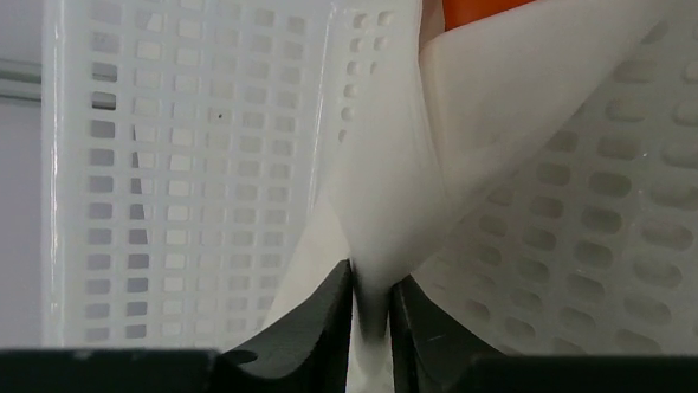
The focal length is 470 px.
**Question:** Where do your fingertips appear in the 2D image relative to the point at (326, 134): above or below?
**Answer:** below

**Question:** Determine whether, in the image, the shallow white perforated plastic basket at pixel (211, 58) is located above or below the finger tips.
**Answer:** above

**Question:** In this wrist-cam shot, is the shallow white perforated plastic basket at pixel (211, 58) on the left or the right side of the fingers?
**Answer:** left

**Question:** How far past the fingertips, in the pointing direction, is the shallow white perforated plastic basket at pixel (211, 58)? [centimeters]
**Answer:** 8.5

